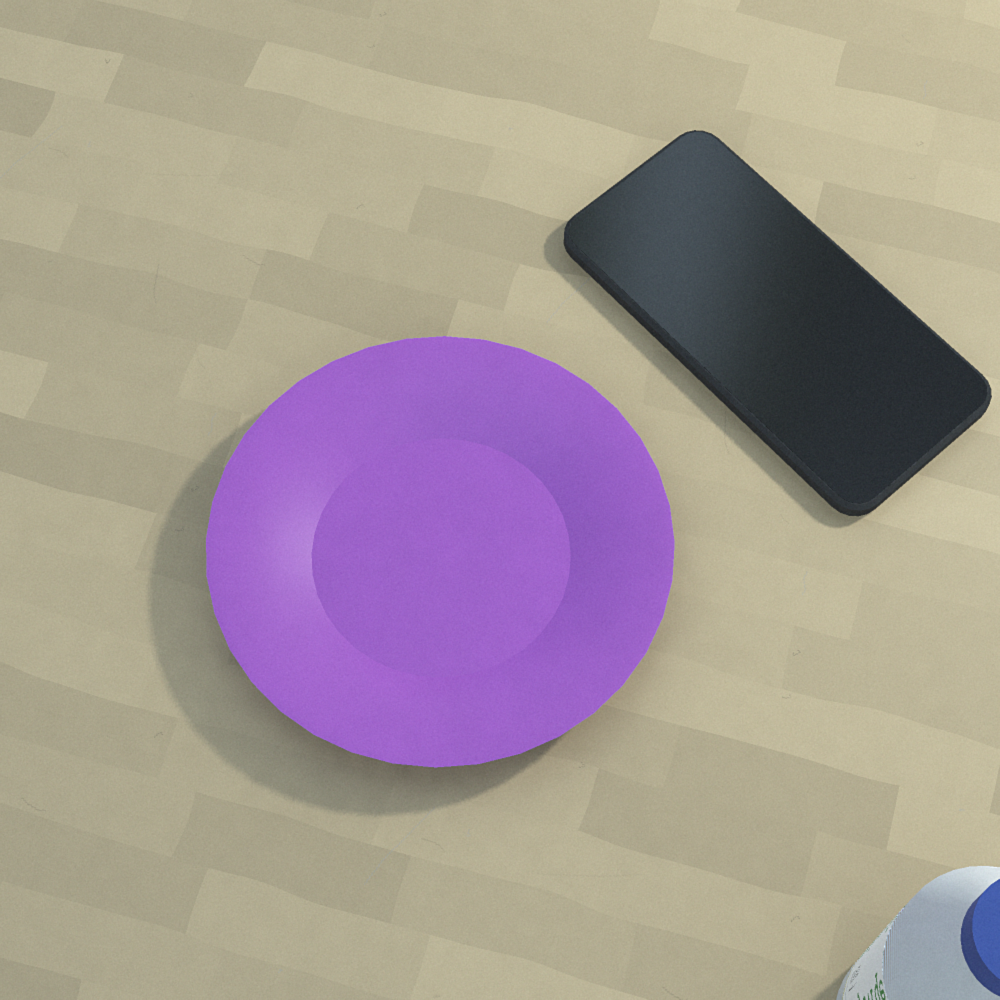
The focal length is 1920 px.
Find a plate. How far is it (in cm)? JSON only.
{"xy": [440, 551], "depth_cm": 66.3}
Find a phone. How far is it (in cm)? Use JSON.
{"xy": [778, 321], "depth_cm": 69.7}
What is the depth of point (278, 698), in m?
0.63
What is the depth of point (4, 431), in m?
0.69
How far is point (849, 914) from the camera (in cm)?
61.5
